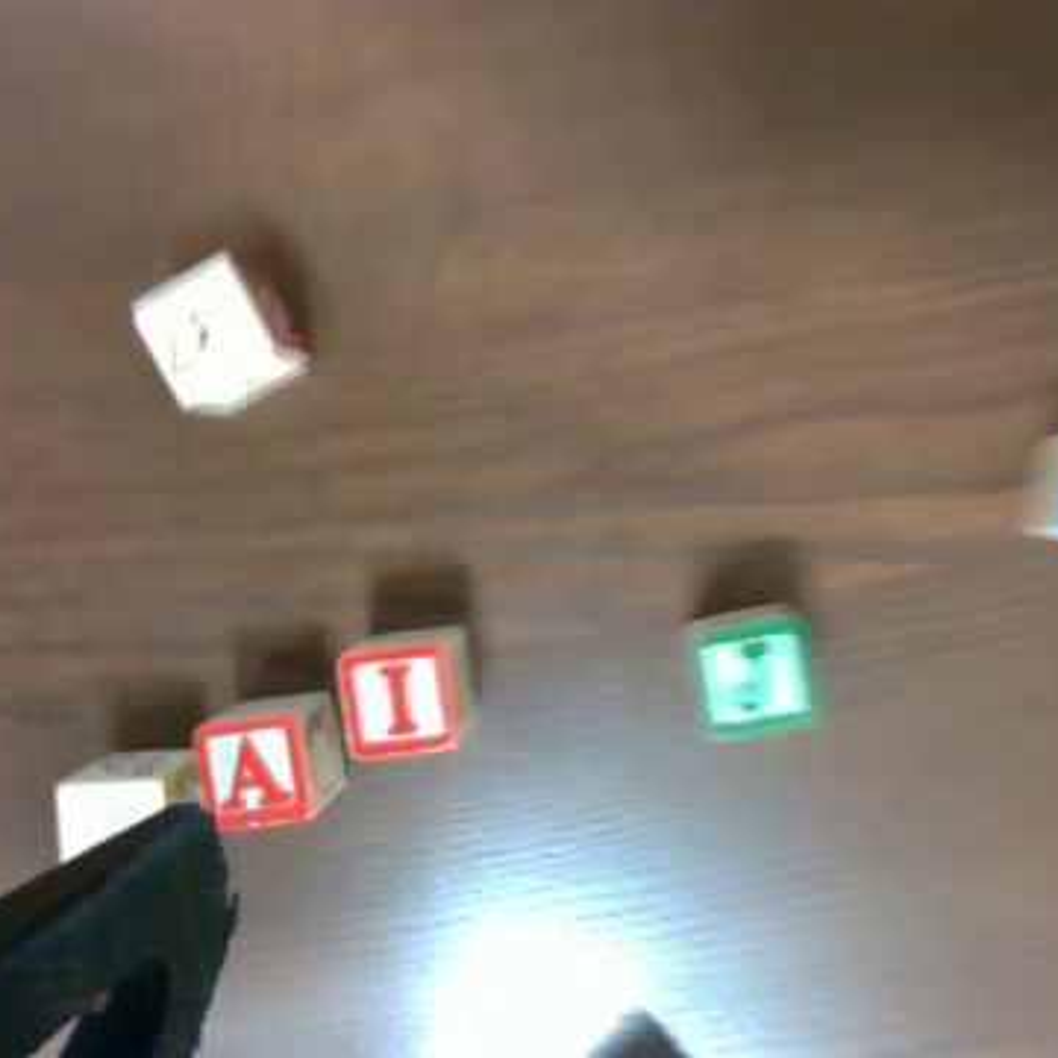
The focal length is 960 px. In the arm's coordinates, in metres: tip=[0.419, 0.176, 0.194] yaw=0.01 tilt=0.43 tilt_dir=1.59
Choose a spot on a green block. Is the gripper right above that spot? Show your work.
Green block: at (750, 650)
Spot straight below the gripper: (666, 642)
Error right in the image ~ 0.024 m
Error up in the image ~ 0.001 m
Image right, in the arm's axes = (cos(yaw), sin(yaw)) = (cos(0.01), sin(0.01)) = (1.000, 0.010)
Image up, in the arm's axes = (-sin(yaw), cos(yaw)) = (-0.010, 1.000)
Move = error right * image right + error up * image up = 0.024 * (1.000, 0.010) + 0.001 * (-0.010, 1.000) = (0.024, 0.001) m
Target = tip + move = (0.419, 0.176) + (0.024, 0.001) = (0.443, 0.177) m
Distance to move = sqrt(0.024**2 + 0.001**2) = 0.024 m
Lined up (within 0.02 m)? 0.024 >= 0.02, so no
